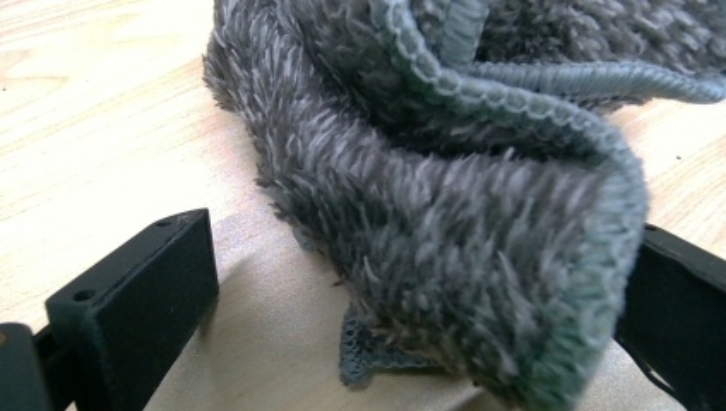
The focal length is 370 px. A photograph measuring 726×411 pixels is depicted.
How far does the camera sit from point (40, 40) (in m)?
0.140

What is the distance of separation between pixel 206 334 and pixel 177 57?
0.101 metres

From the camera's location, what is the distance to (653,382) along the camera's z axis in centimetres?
8.6

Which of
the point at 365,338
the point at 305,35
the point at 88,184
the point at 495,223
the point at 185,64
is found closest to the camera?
the point at 495,223

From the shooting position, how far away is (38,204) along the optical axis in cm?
10.8

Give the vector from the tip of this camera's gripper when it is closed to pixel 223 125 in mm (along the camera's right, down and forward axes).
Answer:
(-55, -34, 8)

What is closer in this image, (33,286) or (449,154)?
(449,154)

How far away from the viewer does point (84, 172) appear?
114 millimetres

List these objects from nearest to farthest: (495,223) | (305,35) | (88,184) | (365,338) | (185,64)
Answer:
(495,223) → (305,35) → (365,338) → (88,184) → (185,64)

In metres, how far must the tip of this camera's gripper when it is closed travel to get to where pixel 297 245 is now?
0.030

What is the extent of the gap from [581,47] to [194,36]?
0.132 metres

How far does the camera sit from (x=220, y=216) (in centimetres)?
10.7

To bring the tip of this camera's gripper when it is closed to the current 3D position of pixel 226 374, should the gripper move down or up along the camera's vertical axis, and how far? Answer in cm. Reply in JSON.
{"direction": "down", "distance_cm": 3.3}

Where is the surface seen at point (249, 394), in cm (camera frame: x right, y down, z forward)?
(-2.7, 4.4, 8.6)

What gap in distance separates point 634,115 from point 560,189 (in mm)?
106

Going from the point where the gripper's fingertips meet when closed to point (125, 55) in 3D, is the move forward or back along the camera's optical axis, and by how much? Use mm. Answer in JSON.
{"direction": "forward", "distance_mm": 23}

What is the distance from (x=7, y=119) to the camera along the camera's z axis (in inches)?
4.84

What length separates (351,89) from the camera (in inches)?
2.39

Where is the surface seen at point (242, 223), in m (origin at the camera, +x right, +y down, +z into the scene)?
(-0.034, 0.005, 0.106)

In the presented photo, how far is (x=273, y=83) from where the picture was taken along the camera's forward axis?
0.068 m

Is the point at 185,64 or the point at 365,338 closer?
the point at 365,338

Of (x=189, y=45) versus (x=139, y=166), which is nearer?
(x=139, y=166)

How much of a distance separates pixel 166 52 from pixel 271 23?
87mm

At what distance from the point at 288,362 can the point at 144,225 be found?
5.7 cm

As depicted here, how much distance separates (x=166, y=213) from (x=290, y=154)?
0.067m

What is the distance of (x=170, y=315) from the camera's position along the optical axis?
69mm

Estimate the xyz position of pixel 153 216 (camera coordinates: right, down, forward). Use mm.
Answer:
(-61, 3, 107)
